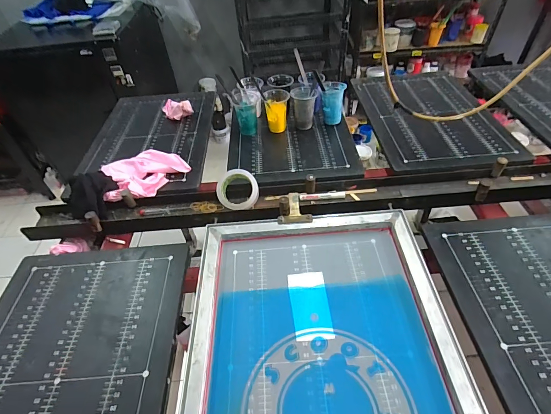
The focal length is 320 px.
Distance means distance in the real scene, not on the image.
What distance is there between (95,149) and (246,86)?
0.565m

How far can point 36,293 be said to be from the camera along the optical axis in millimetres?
720

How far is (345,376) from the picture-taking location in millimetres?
558

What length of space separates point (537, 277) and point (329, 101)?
731 millimetres

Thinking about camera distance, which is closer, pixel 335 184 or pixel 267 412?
pixel 267 412

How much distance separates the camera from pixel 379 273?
2.277 feet

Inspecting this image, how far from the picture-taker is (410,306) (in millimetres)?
628

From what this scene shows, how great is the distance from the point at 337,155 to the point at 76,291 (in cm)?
78.1

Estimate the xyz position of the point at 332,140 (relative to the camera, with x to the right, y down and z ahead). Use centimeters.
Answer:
(18.9, -21.9, 107.6)

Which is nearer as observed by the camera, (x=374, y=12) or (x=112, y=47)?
(x=112, y=47)

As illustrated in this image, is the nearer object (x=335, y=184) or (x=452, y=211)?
(x=335, y=184)

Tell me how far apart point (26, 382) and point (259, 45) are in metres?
2.484

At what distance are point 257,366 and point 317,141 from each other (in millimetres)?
716

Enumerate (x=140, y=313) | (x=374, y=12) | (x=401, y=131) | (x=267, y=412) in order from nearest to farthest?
(x=267, y=412), (x=140, y=313), (x=401, y=131), (x=374, y=12)

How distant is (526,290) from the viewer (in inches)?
25.66

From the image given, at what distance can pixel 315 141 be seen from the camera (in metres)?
1.063

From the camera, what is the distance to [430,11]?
225.2 centimetres

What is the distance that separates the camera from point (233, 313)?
65.1cm

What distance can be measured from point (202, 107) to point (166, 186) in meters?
0.472

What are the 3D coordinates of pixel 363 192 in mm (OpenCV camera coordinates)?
(241, -41, 881)

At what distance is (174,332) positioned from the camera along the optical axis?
2.084 feet

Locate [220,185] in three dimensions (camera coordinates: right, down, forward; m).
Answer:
(-0.140, -0.056, 0.825)

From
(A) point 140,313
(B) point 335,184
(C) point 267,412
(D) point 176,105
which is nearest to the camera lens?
(C) point 267,412
